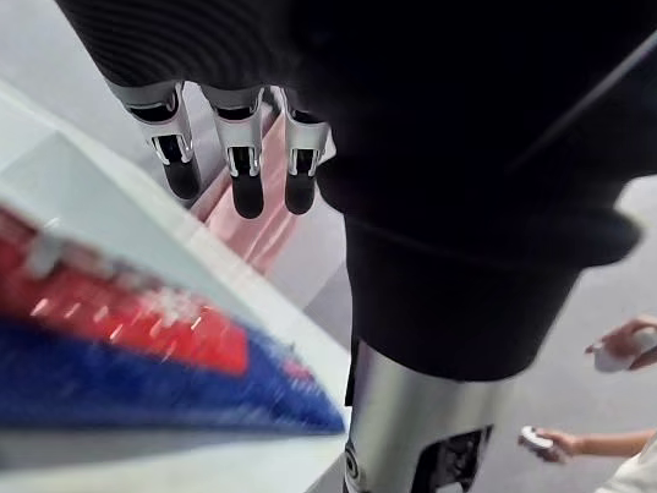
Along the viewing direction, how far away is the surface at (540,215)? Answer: 2.4 inches.
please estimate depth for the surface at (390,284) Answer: 3.2 inches.
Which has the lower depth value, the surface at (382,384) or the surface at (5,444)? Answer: The surface at (5,444).
